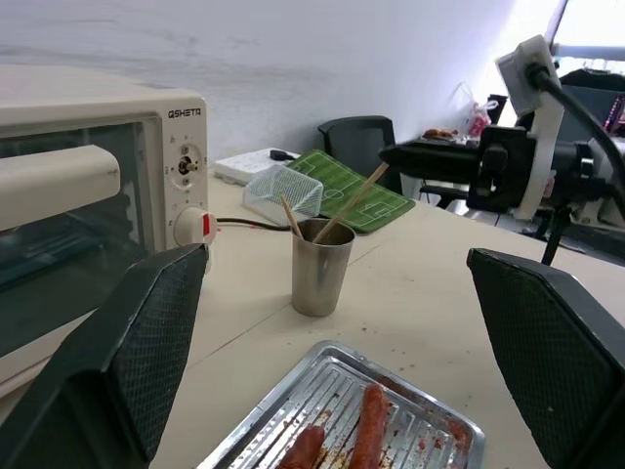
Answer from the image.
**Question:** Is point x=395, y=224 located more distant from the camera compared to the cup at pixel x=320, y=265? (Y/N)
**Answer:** Y

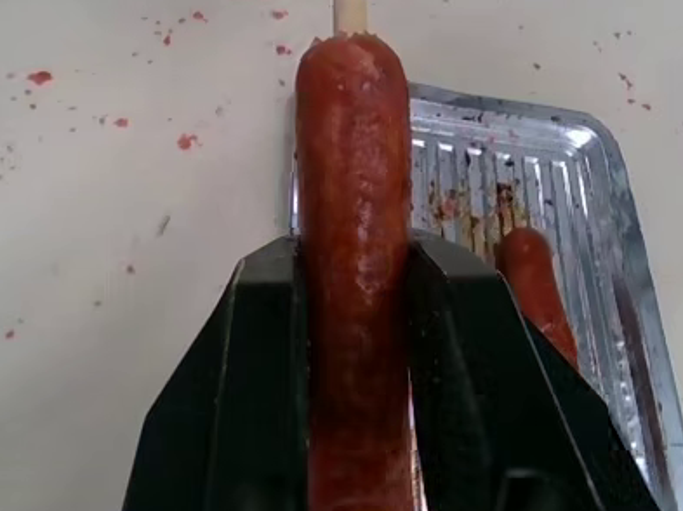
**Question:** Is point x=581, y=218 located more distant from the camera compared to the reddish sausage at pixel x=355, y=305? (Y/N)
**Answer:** Y

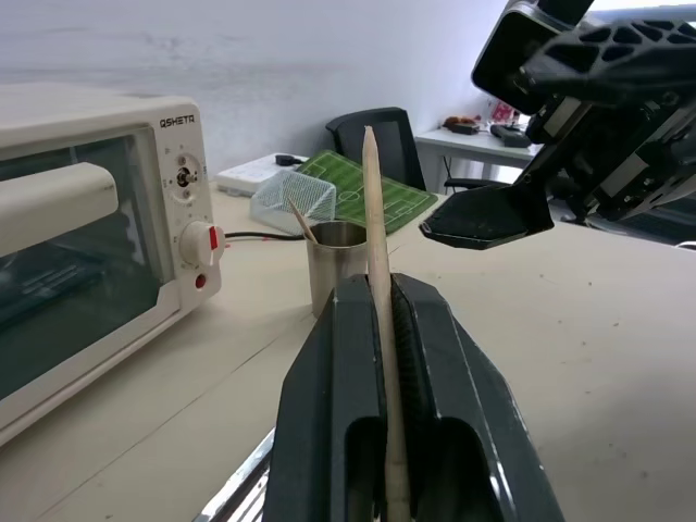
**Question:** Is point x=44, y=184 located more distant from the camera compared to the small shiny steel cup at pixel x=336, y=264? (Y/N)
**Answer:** N

